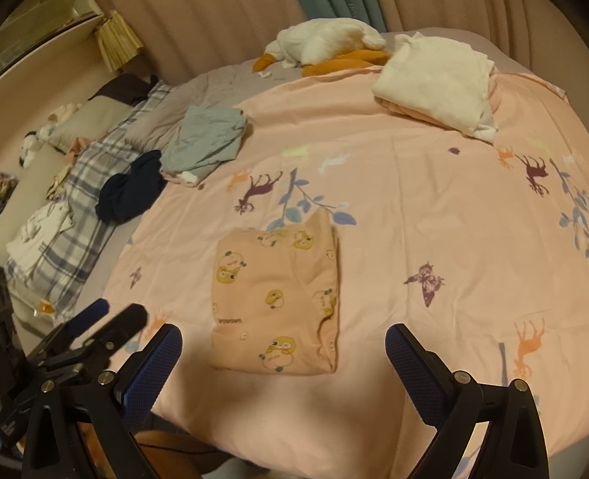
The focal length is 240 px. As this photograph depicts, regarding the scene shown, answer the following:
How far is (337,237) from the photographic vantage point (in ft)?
1.182

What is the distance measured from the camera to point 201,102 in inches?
38.45

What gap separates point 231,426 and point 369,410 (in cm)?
17.7

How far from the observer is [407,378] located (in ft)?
0.269

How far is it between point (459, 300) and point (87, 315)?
0.416m

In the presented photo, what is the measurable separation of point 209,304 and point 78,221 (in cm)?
66.2

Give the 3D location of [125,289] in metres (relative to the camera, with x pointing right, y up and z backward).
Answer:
(-0.410, -0.116, -0.478)

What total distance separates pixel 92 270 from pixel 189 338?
57.4 centimetres

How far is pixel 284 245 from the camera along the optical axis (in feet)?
1.083

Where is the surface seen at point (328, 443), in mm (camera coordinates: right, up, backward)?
(41, -225, -199)

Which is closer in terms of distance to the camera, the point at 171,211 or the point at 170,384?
the point at 170,384

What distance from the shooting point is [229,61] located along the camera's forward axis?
114.4 cm

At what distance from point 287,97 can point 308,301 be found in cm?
57.0

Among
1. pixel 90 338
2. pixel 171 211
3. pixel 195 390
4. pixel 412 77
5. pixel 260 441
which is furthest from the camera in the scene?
pixel 171 211

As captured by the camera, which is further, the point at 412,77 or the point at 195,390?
the point at 412,77

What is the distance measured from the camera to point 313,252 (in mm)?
308

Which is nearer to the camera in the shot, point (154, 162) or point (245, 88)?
point (154, 162)

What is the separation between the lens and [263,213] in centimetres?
45.5

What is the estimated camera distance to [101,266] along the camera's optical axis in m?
0.593

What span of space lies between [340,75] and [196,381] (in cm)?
74.4

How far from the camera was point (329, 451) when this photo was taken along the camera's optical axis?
0.193 meters

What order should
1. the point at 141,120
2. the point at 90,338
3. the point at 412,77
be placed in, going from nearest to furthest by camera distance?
the point at 90,338 → the point at 412,77 → the point at 141,120

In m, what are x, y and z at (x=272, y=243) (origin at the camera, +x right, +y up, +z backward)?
(-0.031, -0.006, -0.341)
